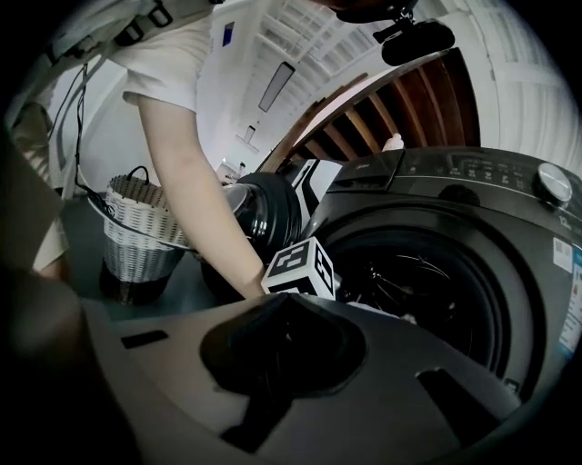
Relative to the camera, the surface at x=263, y=115 sits at a depth of 265.7 centimetres.
The estimated depth of the surface at x=205, y=121 from the camera is 161.2 centimetres.
Measured from the camera, the closer of the surface at x=360, y=168 and the surface at x=387, y=167 is the surface at x=387, y=167.
Given the surface at x=213, y=151 and the surface at x=360, y=222, the farther one from the lens is the surface at x=213, y=151.
Seen from the camera, the surface at x=402, y=197 lies at a depth of 19.0 centimetres.
A string stretched from the surface at x=360, y=168 to the surface at x=387, y=167 would measure 8.1 centimetres.
